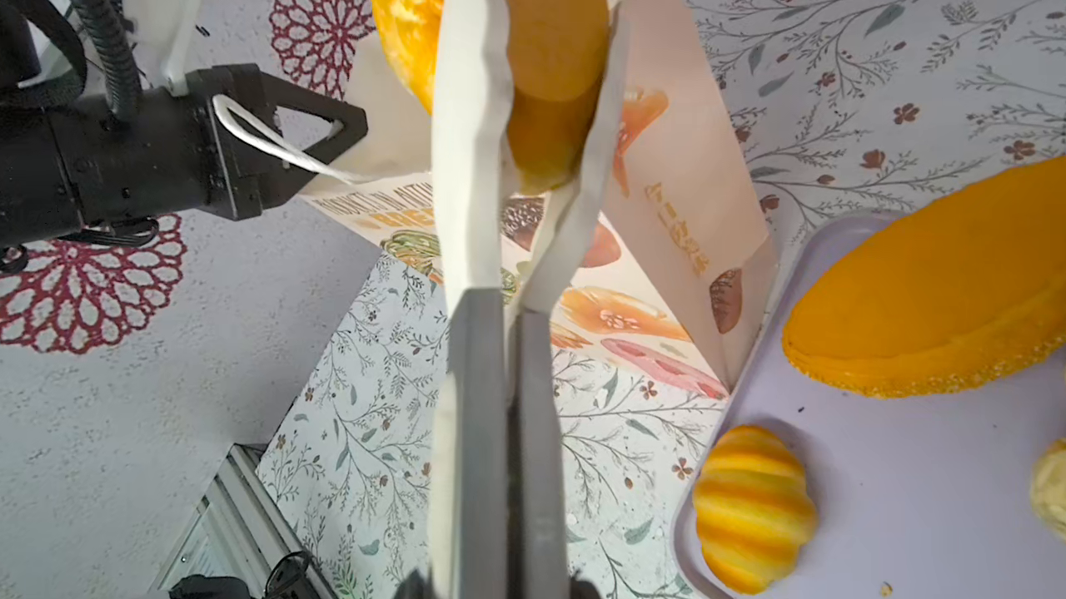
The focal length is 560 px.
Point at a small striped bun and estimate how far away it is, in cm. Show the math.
Pixel: (752, 503)
Edge pixels: (696, 524), (806, 492)
Size in pixels = √((806 − 696)² + (524 − 492)²) = 115 px
Physical size ≈ 6.5 cm
Depth = focal length × physical size ÷ size in pixels = 560 × 6.5 ÷ 115 = 31.7 cm
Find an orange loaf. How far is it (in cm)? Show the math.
Pixel: (980, 281)
Edge pixels: (929, 204), (1008, 373)
Size in pixels = √((1008 − 929)² + (373 − 204)²) = 187 px
Physical size ≈ 9.8 cm
Depth = focal length × physical size ÷ size in pixels = 560 × 9.8 ÷ 187 = 29.3 cm
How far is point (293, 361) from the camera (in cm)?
77.5
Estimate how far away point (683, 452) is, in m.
0.410
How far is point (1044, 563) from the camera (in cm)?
28.2
